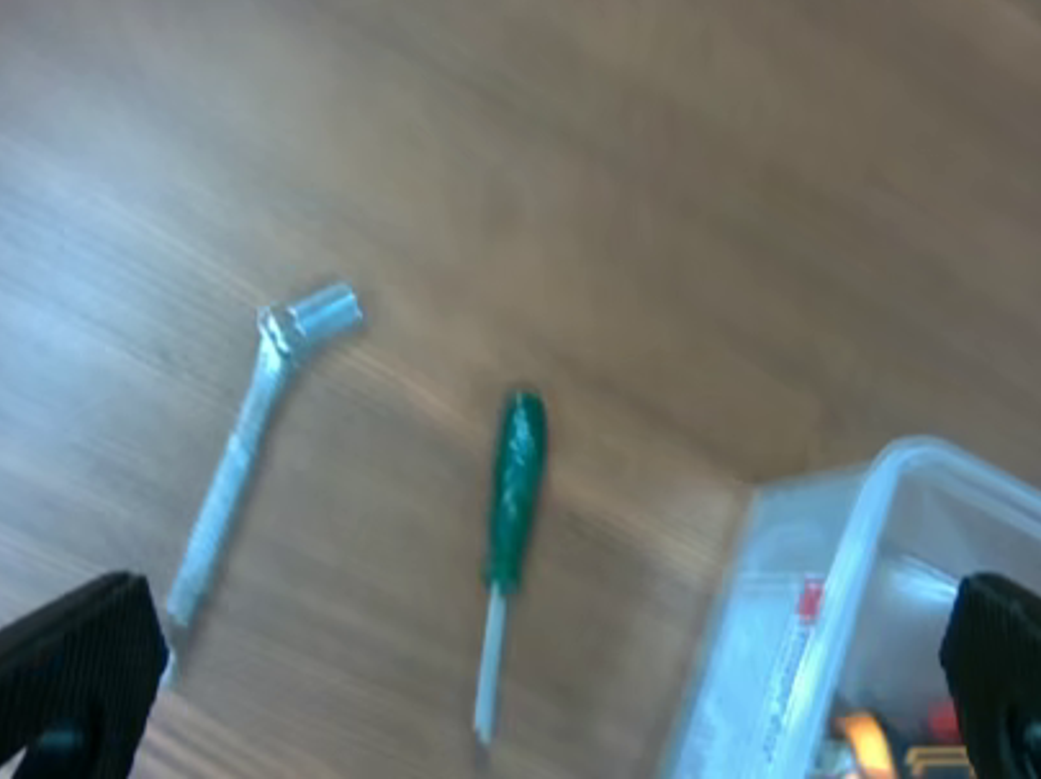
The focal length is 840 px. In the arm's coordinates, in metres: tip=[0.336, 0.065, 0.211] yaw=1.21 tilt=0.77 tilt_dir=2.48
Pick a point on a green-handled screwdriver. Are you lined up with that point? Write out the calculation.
Green-handled screwdriver: pixel (520, 448)
Spot straight below the gripper: (382, 571)
Error right in the picture ~ 0.049 m
Error up in the picture ~ 0.046 m
Picture right, in the arm's axes = (cos(yaw), sin(yaw)) = (cos(1.21), sin(1.21)) = (0.353, 0.936)
Picture up, in the arm's axes = (-sin(yaw), cos(yaw)) = (-0.936, 0.353)
Move = error right * picture right + error up * picture up = 0.049 * (0.353, 0.936) + 0.046 * (-0.936, 0.353) = (-0.026, 0.062) m
Goal = tip + move = (0.336, 0.065) + (-0.026, 0.062) = (0.310, 0.127) m
Length of the move = sqrt((-0.026)**2 + 0.062**2) = 0.067 m
Lined up (within 0.02 m)? 0.067 >= 0.02, so no
